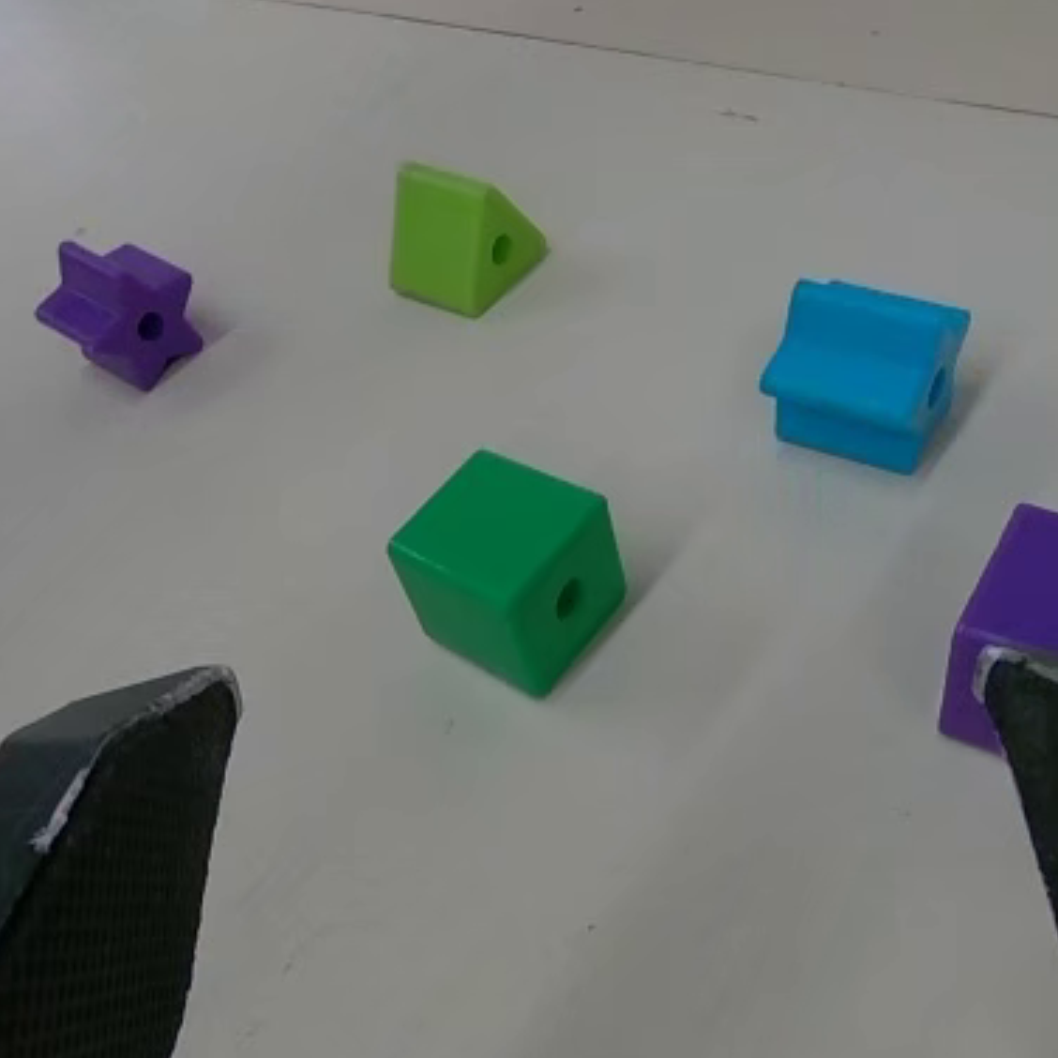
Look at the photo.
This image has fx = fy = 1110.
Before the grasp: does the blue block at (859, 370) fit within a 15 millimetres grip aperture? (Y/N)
N.
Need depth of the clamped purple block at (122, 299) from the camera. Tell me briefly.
275 millimetres or so.
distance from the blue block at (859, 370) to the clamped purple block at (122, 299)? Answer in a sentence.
It's about 179 millimetres.
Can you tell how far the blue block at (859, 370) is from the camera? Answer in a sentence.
I'd say 206 millimetres.
